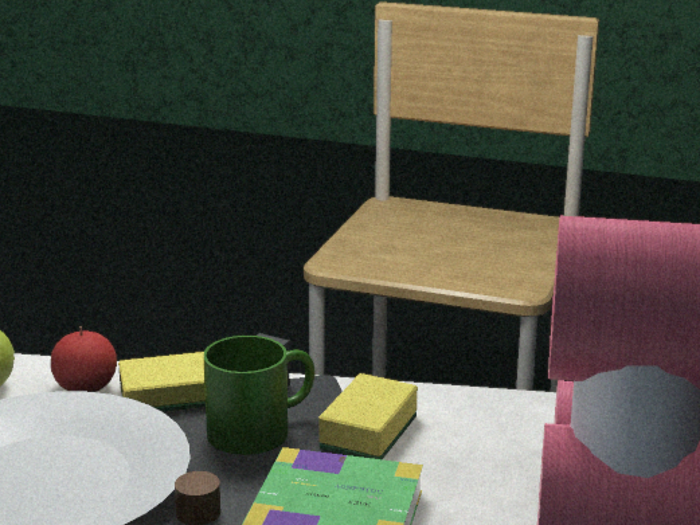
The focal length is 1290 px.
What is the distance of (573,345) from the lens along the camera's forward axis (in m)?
0.796

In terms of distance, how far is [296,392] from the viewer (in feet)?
4.434

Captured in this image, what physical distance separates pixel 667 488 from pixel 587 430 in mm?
60

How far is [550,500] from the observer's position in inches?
31.53

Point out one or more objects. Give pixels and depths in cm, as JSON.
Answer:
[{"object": "sponge", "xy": [368, 416], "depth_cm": 123.4}, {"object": "cylinder", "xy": [198, 498], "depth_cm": 111.6}, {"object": "mug", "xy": [253, 396], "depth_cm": 121.3}]

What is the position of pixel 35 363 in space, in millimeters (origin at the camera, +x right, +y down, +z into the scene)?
(-345, 111, 1410)

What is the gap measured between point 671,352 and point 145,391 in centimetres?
65.4

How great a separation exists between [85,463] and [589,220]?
60.0 cm

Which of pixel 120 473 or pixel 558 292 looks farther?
pixel 120 473

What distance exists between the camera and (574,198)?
2.444m

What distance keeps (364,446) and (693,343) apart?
500 mm

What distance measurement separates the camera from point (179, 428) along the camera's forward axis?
4.057 ft

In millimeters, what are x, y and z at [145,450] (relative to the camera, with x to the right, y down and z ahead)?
(-194, 179, 1224)

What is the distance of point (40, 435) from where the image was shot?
125.8 cm

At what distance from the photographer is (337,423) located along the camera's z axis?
1.227 meters

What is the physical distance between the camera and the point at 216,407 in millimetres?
1227
